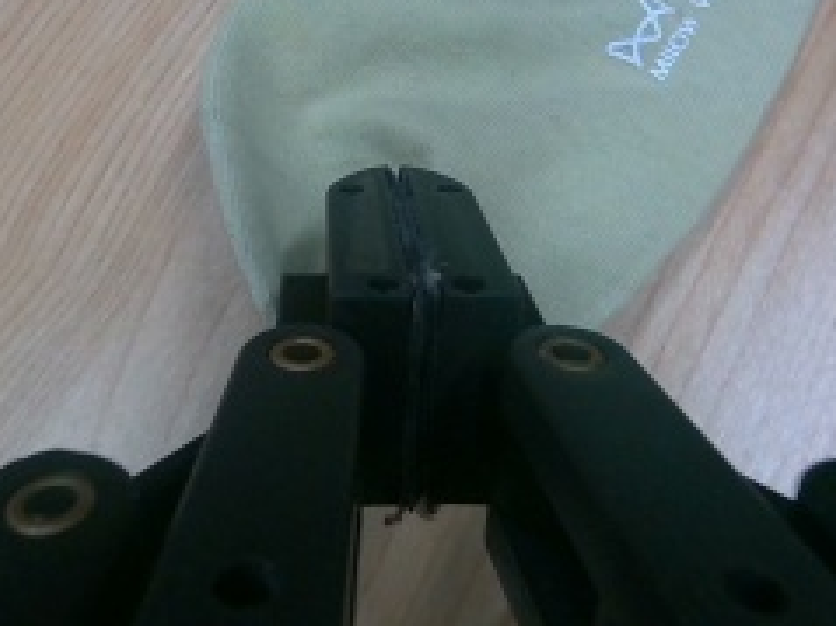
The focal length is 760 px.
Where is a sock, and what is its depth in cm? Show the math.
Position in the image: (519, 29)
Opposite edges: (211, 57), (792, 57)
Span in the image = 792 - 211 = 581 px
True span ≈ 9.0 cm
Distance from the camera = focal length · true span / span in the image = 760 · 9.0 / 581 = 11.8 cm
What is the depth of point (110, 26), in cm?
14.0
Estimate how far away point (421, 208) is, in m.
0.09
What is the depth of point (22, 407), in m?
0.11
